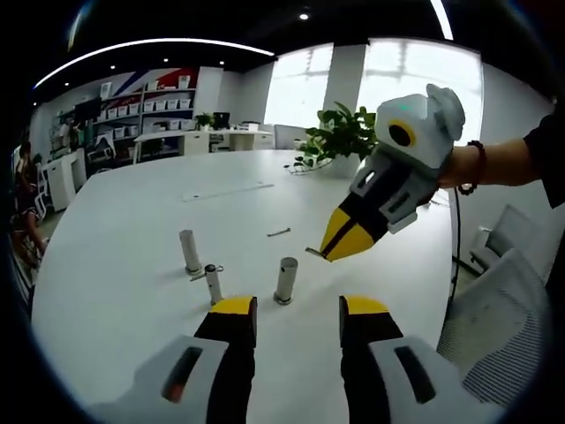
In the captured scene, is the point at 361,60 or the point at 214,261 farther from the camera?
the point at 361,60

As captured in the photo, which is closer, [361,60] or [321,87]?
[361,60]

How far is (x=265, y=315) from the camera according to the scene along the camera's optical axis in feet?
0.650

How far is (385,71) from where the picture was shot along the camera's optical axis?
182.8 cm

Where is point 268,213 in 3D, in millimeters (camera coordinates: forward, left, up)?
(428, 57, 5)

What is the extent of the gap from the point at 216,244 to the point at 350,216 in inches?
9.05

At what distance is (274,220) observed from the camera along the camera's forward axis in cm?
40.2

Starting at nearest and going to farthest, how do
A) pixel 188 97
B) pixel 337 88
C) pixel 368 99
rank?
pixel 368 99, pixel 337 88, pixel 188 97

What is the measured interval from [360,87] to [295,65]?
1.900 meters

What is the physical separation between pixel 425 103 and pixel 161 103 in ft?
17.897

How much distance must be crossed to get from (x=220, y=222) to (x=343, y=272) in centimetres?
25.5

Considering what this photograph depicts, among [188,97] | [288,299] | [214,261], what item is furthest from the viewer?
[188,97]

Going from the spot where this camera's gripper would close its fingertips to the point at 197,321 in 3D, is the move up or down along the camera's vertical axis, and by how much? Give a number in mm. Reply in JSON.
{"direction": "down", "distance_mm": 63}

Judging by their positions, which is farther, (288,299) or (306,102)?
(306,102)

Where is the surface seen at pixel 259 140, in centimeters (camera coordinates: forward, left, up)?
(331.1, 65.3, 142.7)

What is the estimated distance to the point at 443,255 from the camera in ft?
1.198

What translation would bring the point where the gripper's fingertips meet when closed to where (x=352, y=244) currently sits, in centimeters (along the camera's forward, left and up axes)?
(4.8, -5.0, 3.2)

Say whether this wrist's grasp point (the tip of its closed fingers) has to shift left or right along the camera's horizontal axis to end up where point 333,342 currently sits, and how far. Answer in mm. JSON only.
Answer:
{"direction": "right", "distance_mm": 42}

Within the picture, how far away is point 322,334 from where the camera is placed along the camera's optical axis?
18.4 centimetres

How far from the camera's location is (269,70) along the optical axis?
367.0 centimetres

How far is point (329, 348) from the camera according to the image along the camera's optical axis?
0.548ft

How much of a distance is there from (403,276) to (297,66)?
430.6 cm

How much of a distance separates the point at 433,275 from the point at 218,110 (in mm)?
5874

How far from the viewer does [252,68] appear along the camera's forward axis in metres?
4.158

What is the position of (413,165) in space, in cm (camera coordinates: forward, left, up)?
(14.6, -11.3, 4.7)

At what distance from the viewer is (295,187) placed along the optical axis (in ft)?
2.009

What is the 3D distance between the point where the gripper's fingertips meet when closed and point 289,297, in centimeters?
11.3
